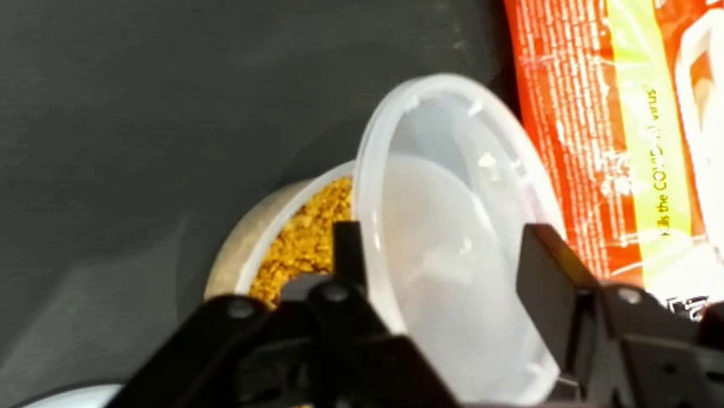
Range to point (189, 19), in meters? About 0.195 meters
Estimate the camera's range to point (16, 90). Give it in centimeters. About 16.7 centimeters
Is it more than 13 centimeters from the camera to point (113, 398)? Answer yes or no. No
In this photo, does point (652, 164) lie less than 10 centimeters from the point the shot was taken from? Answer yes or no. No
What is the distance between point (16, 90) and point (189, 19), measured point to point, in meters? About 0.057 meters
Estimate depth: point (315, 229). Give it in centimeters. About 22.2 centimeters
